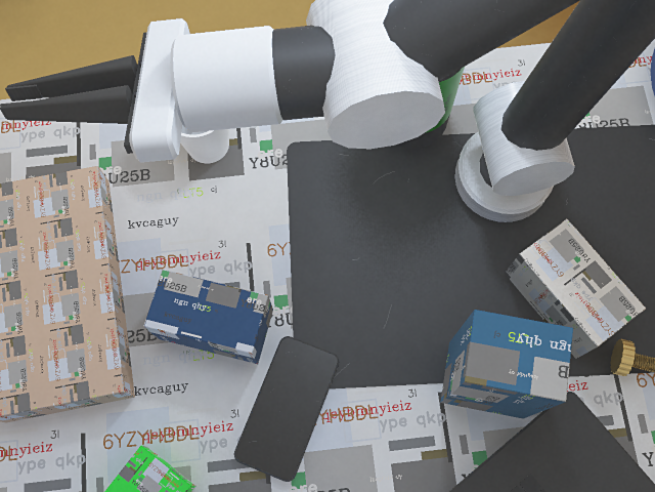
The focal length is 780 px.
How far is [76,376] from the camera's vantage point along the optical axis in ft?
2.648

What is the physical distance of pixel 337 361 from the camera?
2.781 feet

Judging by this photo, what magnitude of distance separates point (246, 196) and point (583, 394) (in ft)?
1.448

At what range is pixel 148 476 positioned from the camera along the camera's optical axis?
2.600 ft

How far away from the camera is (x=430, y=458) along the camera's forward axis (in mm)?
825

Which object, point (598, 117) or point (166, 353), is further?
point (598, 117)

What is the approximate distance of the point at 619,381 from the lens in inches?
33.38

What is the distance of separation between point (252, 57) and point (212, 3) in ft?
5.471

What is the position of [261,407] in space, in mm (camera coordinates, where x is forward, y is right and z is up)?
(833, -71, -173)

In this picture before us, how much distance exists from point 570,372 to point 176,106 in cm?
53.6

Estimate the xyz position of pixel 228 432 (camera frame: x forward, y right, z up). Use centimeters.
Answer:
(83.5, -10.6, -20.0)

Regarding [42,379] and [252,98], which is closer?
[252,98]

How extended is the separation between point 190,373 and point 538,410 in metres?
0.371

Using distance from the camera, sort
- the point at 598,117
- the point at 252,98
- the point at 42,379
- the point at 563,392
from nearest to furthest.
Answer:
1. the point at 252,98
2. the point at 563,392
3. the point at 42,379
4. the point at 598,117

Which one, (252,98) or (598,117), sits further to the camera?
(598,117)

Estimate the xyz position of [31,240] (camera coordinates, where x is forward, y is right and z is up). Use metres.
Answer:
(0.853, -0.326, 0.006)

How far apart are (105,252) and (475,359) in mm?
416

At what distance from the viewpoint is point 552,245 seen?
2.676 ft

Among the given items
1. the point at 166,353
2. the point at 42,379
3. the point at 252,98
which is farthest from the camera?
the point at 166,353

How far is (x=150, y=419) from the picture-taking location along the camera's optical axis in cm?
84.0

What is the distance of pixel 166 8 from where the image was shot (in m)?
2.092

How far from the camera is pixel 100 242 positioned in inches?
33.53

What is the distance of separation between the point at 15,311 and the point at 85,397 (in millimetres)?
123
